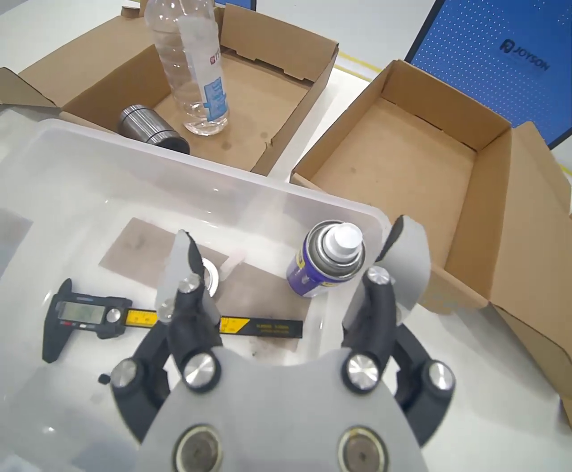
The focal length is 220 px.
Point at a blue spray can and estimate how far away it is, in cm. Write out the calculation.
Position in the image: (328, 263)
Edge pixels: (311, 228), (337, 285)
Size in the image = √((337 − 311)² + (285 − 228)²) = 63 px
Actual size ≈ 4.1 cm
Depth = focal length × actual size ÷ size in the image = 220 × 4.1 ÷ 63 = 14.3 cm
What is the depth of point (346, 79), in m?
0.398
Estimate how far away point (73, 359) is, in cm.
17.1
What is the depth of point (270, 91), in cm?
34.7
